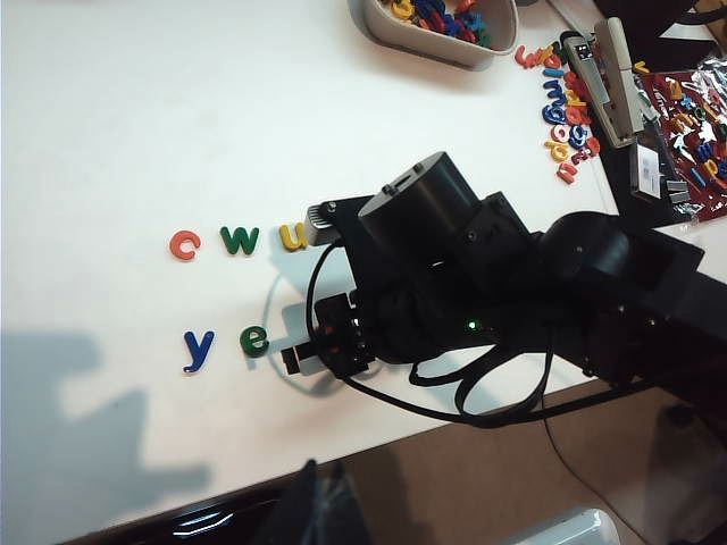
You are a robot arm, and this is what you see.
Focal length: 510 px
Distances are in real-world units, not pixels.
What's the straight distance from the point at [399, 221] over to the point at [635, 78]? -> 62.9 centimeters
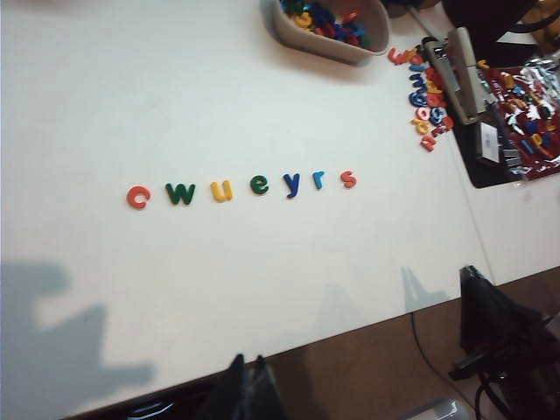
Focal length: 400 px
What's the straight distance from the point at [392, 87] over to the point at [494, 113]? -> 22.1 centimeters
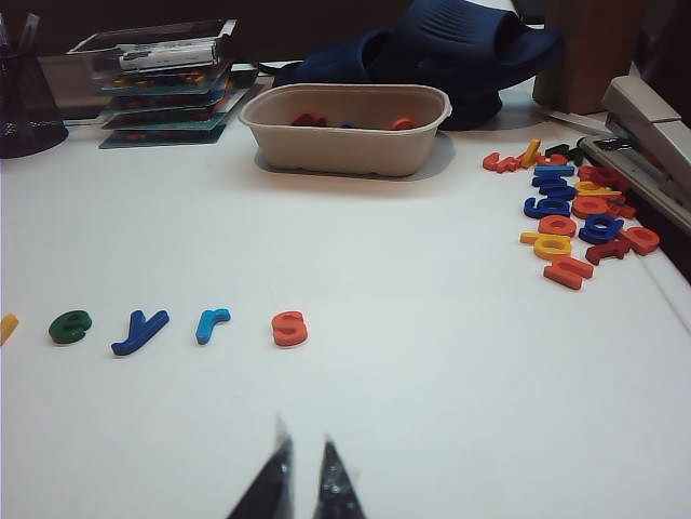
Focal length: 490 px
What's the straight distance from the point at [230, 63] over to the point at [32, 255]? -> 33.8 centimeters
